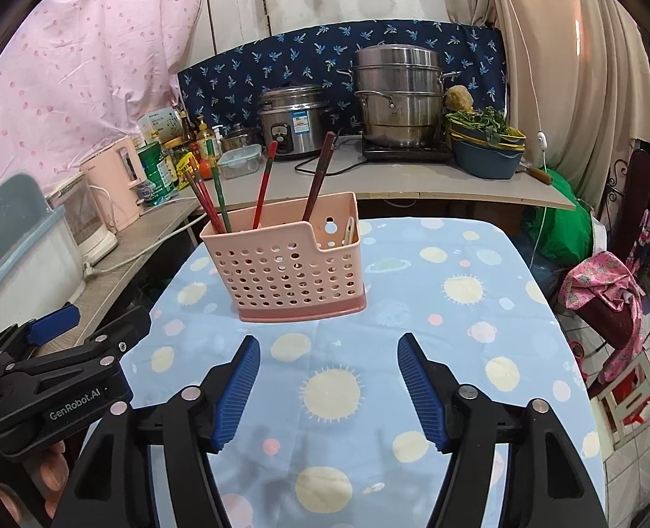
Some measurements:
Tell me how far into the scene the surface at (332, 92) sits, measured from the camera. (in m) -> Roughly 0.945 m.
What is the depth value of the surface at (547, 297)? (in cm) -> Maybe 82.0 cm.
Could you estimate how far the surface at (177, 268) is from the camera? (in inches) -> I'd estimate 28.1 in.
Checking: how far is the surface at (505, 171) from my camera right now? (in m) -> Estimated at 0.585 m.
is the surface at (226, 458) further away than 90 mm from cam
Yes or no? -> yes
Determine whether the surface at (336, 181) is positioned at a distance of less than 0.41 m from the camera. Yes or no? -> no
